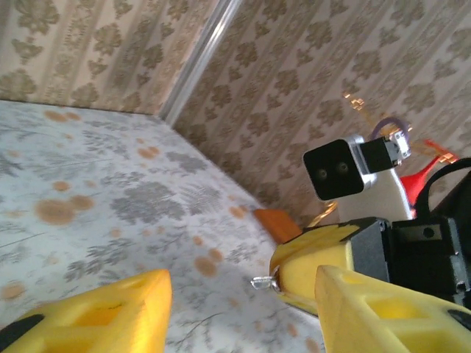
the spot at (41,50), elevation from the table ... 9.8 centimeters.
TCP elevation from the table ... 22.7 centimeters.
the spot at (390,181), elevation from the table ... 27.2 centimeters.
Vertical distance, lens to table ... 28.4 centimeters.
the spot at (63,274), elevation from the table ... 0.0 centimeters.
